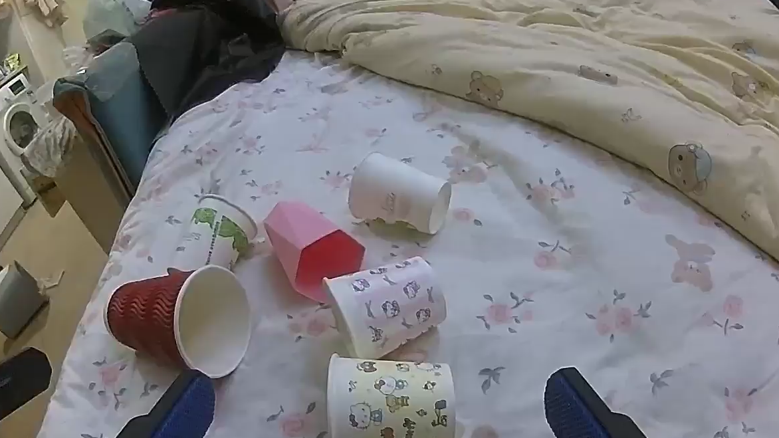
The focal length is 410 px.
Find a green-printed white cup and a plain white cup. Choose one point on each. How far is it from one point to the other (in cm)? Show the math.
Green-printed white cup: pixel (219, 230), depth ≈ 36.3 cm
Plain white cup: pixel (399, 194), depth ≈ 36.6 cm
Difference across the image ≈ 17.0 cm
Depth difference = 36.6 - 36.3 = 0.3 cm
Straight-line distance = √(difference across the image² + depth difference²) = √(17.0² + 0.3²) = 17.0 cm
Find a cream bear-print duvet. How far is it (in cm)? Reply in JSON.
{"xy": [628, 66], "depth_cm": 43.8}
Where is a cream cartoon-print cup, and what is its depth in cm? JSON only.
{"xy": [392, 407], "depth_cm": 21.4}
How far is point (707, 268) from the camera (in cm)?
27.0
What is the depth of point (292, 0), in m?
1.108
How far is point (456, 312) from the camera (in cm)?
31.6
